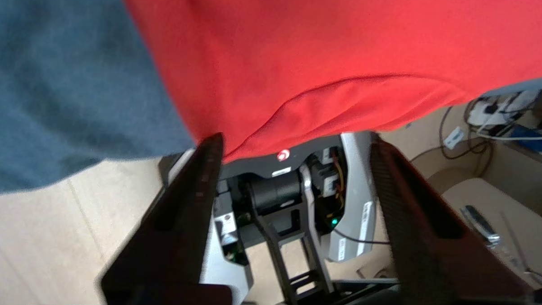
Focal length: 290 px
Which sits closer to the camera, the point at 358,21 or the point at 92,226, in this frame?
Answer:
The point at 358,21
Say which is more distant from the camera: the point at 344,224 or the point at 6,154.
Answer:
The point at 344,224
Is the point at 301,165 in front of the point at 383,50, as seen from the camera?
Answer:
No
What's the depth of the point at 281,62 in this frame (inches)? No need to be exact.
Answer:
5 inches
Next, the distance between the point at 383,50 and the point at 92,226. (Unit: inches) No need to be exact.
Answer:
34 inches
